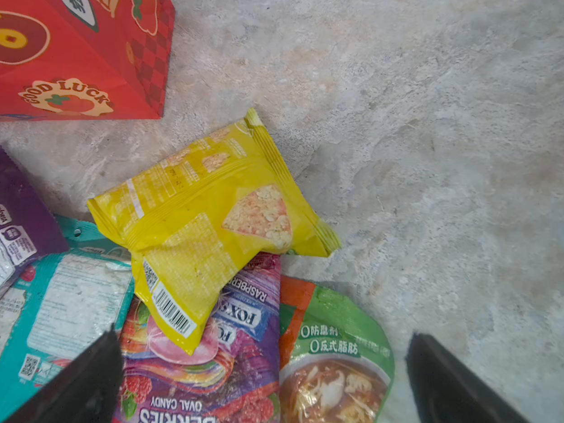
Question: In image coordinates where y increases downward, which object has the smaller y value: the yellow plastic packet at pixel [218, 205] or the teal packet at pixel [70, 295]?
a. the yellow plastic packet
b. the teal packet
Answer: a

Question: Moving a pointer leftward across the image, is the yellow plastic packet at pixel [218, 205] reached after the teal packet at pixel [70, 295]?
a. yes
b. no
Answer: b

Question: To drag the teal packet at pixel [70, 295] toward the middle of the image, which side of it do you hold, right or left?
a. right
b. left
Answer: a

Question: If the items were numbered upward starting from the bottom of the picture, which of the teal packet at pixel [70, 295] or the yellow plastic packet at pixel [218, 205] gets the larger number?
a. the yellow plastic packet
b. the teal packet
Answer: a

